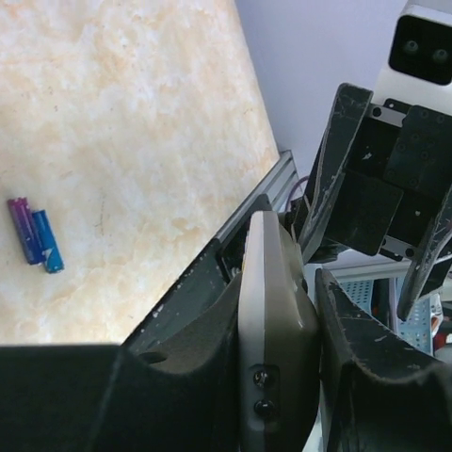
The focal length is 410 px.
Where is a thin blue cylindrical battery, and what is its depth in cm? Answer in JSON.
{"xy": [53, 263], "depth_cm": 26.9}
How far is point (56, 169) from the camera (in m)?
0.29
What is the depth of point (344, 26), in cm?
69.4
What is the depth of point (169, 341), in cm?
8.1
